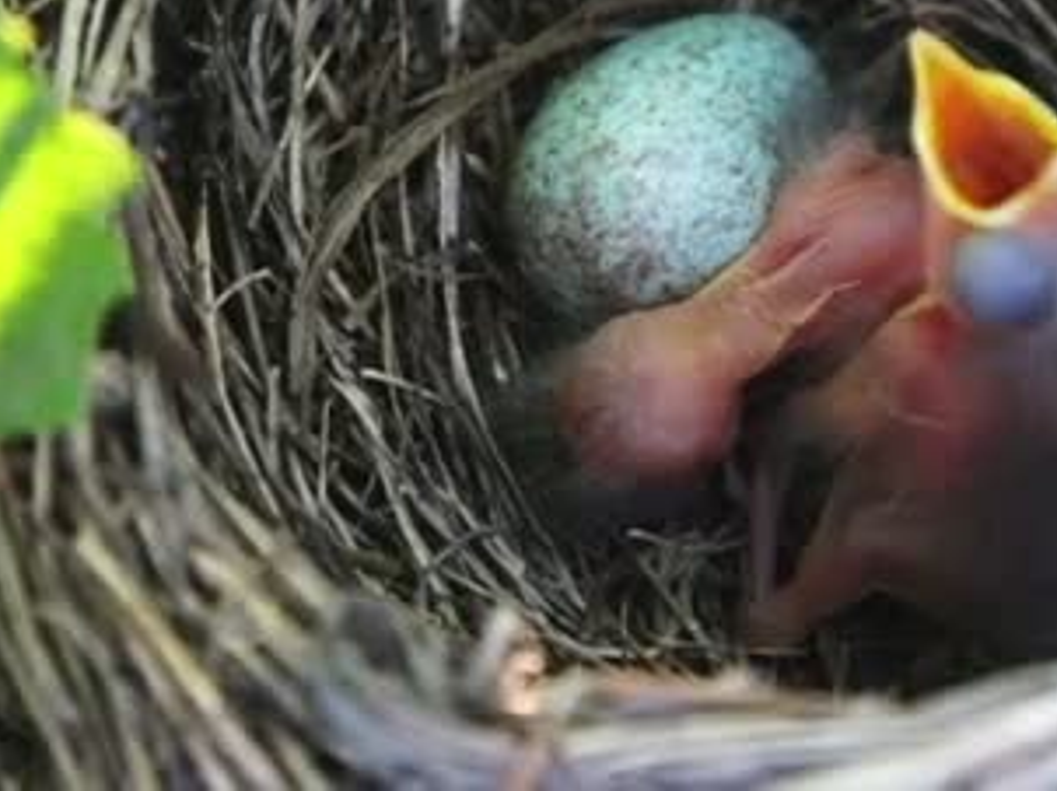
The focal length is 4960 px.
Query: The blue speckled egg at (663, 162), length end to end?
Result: About 30 millimeters.
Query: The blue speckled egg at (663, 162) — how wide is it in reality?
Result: About 20 millimeters.
